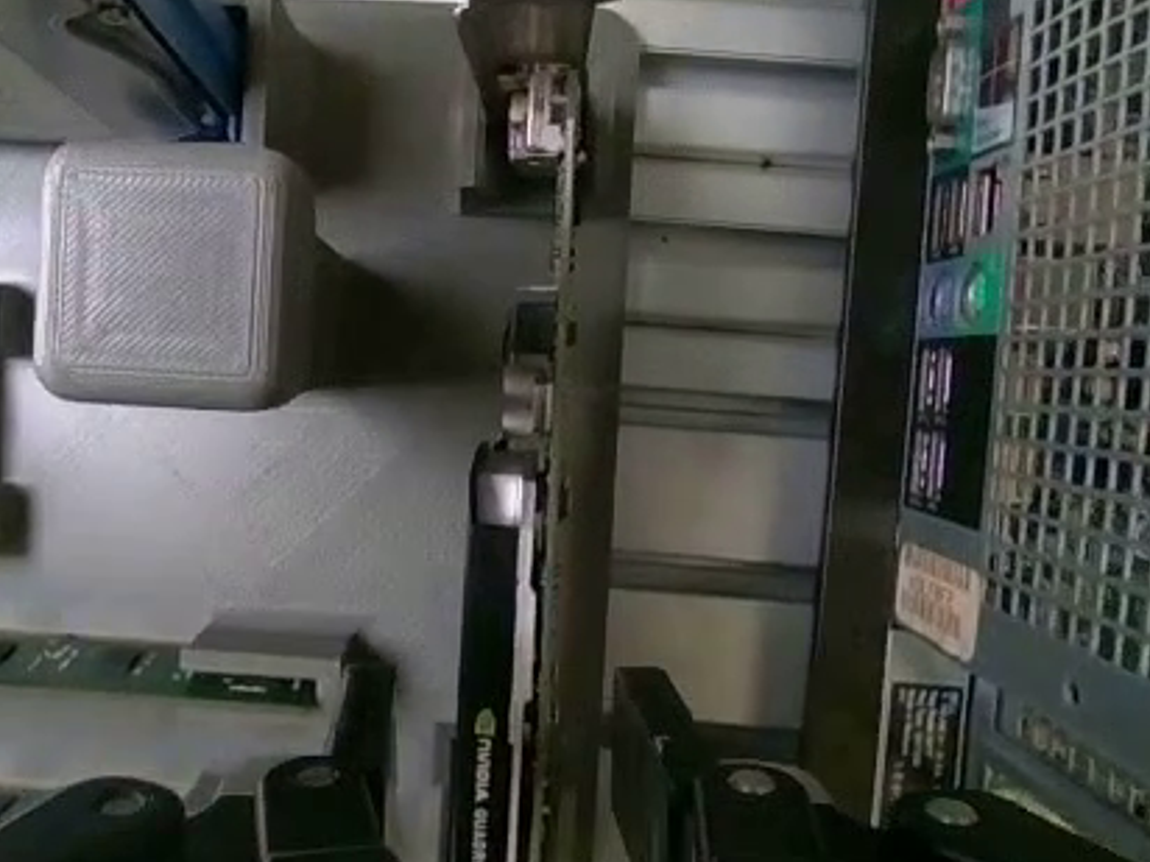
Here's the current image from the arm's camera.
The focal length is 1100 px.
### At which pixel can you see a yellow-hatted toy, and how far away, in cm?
not in the image

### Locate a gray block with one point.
(x=171, y=271)

